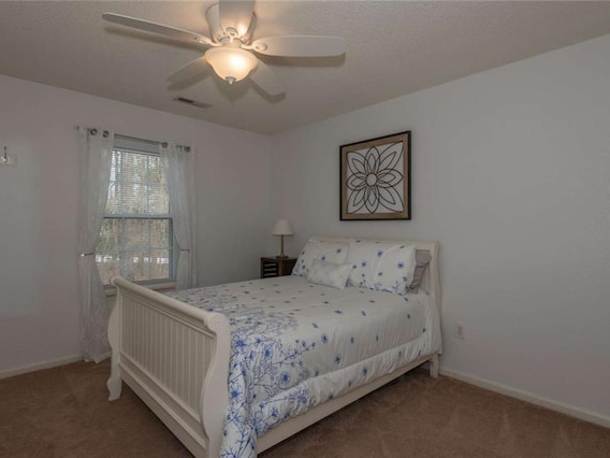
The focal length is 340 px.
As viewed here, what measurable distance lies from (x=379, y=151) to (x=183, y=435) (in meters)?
2.78

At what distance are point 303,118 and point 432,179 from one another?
1611 mm

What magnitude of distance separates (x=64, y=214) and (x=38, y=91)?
1.06 meters

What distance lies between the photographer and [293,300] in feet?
8.01

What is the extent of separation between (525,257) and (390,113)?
1711 mm

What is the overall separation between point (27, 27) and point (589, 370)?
4.15 m

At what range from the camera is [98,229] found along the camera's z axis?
303 centimetres

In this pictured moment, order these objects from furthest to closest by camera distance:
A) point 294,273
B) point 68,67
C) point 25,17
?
point 294,273, point 68,67, point 25,17

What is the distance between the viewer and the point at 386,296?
2.62 metres

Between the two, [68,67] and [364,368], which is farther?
[68,67]

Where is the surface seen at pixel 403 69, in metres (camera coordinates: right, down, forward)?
(0.75, -1.22, 2.61)

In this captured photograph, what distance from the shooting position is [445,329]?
2.89 metres

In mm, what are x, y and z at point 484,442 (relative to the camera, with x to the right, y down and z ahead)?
(1036, 1230, 1989)

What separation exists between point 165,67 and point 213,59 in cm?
100

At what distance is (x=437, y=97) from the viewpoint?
2.96 m

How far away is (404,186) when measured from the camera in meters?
3.13

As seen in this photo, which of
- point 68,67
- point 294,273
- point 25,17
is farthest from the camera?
point 294,273

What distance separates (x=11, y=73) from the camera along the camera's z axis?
2.59 metres

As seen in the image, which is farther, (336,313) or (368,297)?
(368,297)

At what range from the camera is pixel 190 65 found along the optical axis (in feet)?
6.41

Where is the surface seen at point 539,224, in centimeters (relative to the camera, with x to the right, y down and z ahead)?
(165, -3, 244)

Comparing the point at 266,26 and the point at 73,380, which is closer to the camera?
the point at 266,26

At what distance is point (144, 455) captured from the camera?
1784 millimetres
